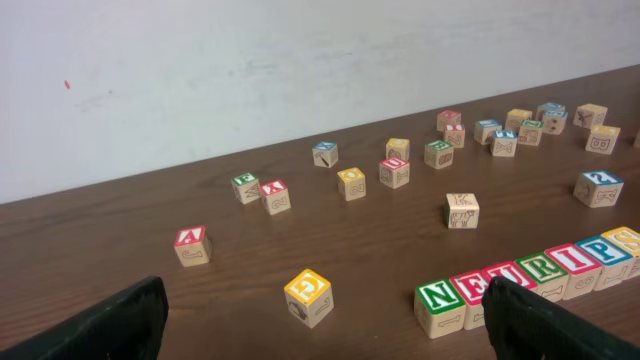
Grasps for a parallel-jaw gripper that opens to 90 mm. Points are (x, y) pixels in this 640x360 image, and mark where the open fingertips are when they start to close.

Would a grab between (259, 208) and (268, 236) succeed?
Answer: No

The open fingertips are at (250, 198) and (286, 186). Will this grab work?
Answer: No

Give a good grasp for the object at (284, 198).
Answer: [[257, 210], [294, 196]]

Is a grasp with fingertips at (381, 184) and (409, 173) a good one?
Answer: Yes

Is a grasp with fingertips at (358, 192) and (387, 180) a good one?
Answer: No

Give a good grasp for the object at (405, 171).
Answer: [[374, 185], [415, 172]]

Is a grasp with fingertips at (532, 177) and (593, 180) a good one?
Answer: No

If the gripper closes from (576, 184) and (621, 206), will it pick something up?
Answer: Yes

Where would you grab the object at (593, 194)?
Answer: [[560, 192], [632, 199]]

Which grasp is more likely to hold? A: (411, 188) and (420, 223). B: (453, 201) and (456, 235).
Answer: B

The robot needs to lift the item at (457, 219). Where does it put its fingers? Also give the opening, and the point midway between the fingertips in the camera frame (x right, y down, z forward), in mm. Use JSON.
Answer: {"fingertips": [[435, 218], [484, 217]], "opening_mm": 52, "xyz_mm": [154, 42, 364]}

